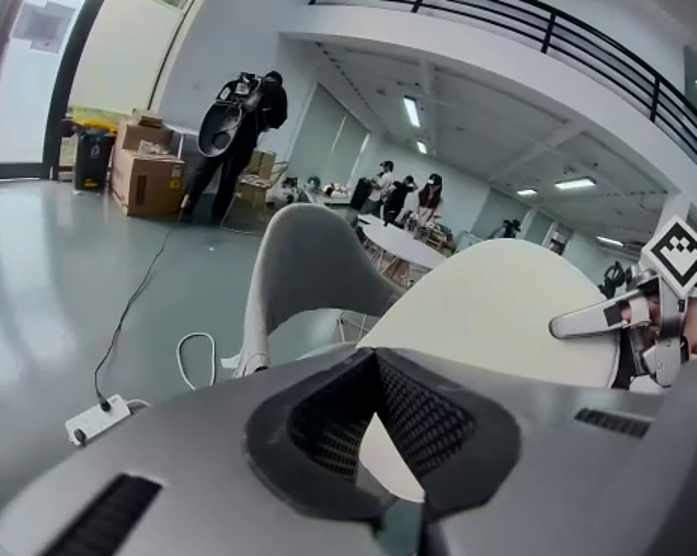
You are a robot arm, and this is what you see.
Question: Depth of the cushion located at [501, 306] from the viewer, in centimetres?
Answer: I'd say 23.6 cm.

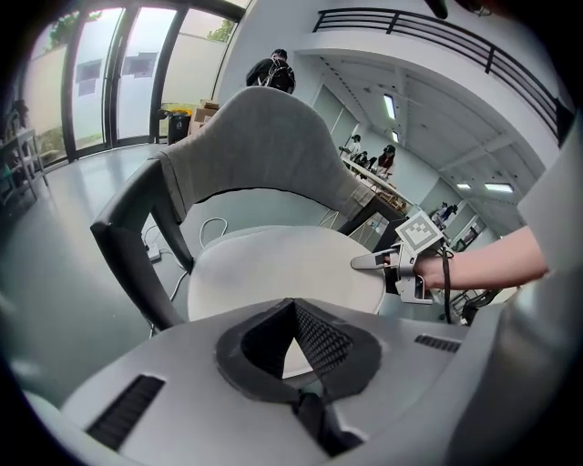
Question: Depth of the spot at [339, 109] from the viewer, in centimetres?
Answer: I'd say 341.5 cm.

